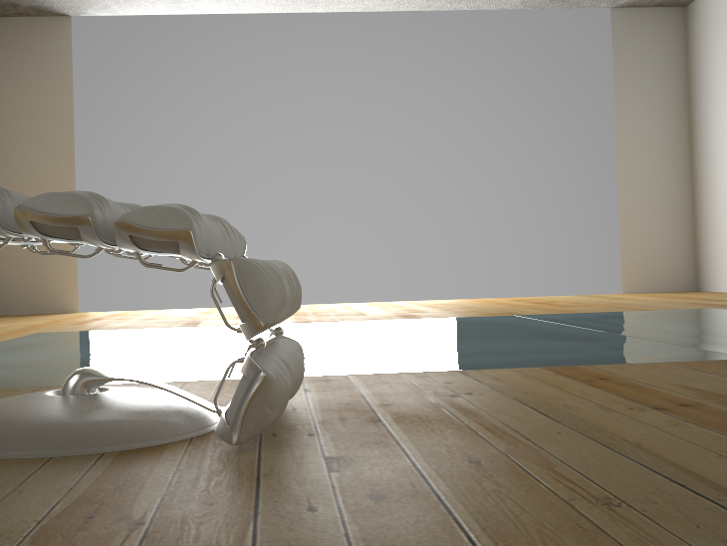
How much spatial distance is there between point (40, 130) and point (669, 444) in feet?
22.1

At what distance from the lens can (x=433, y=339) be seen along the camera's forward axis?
3398mm

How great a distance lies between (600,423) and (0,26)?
6.91 meters

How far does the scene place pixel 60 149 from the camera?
715 centimetres

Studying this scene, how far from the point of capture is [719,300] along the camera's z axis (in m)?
5.86

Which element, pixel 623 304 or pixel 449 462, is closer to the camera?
pixel 449 462

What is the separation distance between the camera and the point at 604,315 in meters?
4.59

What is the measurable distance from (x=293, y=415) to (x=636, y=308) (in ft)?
12.8

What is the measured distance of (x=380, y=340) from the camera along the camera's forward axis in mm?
3426

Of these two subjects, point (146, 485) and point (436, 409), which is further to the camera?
point (436, 409)

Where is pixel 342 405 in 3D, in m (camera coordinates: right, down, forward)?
(-0.04, 0.27, 1.81)

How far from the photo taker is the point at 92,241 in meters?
1.39

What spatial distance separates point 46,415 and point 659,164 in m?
6.99

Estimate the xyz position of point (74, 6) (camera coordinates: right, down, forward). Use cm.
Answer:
(-231, -212, 690)

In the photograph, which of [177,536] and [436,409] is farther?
[436,409]

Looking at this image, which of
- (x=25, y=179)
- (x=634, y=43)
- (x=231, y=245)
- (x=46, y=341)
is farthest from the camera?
(x=634, y=43)

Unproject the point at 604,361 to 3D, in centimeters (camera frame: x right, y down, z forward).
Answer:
(66, 24, 248)

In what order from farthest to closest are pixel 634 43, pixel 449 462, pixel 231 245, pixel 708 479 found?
pixel 634 43, pixel 231 245, pixel 449 462, pixel 708 479

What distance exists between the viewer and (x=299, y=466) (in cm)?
125

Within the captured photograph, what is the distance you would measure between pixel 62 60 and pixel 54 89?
0.25 m

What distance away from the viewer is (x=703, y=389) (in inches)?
74.6

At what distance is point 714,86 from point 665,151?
68 centimetres

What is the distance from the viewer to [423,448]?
1352 mm
